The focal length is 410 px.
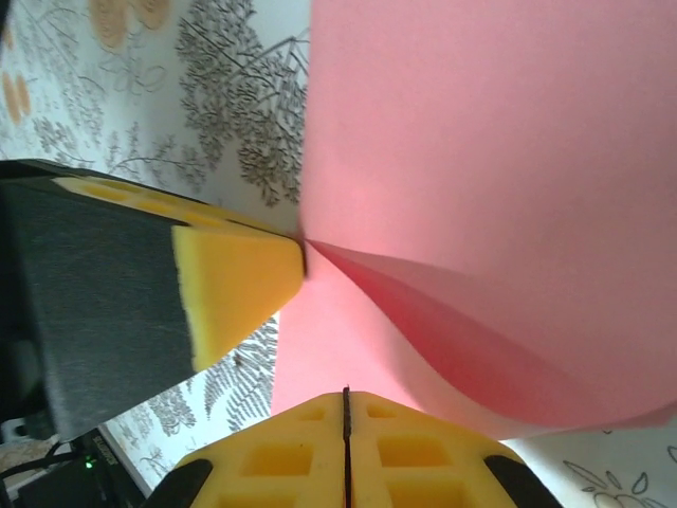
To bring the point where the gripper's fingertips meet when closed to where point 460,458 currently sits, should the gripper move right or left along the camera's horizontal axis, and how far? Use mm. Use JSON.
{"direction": "right", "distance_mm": 17}

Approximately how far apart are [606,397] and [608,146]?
0.045m

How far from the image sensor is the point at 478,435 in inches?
2.70

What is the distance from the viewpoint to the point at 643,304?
0.068 meters

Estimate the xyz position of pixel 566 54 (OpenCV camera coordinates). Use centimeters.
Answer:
(3.7, -3.3, 6.7)

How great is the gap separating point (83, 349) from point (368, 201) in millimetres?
73

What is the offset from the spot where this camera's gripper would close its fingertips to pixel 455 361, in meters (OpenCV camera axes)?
(0.025, -0.011, 0.002)

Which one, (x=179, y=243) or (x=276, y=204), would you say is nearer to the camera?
(x=179, y=243)

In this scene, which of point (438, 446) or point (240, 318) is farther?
point (240, 318)

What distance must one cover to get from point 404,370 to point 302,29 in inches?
3.58

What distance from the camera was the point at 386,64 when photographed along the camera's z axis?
9.0 cm

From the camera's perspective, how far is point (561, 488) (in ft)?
0.280

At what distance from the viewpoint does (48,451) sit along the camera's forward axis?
14.58 inches

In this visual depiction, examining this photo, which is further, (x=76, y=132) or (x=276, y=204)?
(x=76, y=132)

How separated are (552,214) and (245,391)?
13.8 centimetres

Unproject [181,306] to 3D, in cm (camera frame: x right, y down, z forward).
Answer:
(-3.6, 1.2, 9.2)

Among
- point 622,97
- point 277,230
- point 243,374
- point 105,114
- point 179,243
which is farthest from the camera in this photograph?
point 105,114

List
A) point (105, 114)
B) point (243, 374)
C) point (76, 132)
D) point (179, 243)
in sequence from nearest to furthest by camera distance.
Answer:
point (179, 243)
point (243, 374)
point (105, 114)
point (76, 132)

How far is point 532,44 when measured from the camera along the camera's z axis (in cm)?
7.0

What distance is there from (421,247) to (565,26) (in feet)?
0.160

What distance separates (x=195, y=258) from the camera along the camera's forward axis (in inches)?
3.58

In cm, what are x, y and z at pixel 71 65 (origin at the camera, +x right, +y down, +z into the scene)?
(-14.2, -9.9, 21.5)

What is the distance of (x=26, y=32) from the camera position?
251mm

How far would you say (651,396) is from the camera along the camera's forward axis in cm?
7.0

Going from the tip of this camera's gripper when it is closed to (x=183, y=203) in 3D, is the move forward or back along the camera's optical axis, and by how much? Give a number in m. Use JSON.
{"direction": "forward", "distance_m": 0.026}

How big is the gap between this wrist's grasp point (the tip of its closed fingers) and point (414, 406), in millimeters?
23

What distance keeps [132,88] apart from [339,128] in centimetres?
12.0
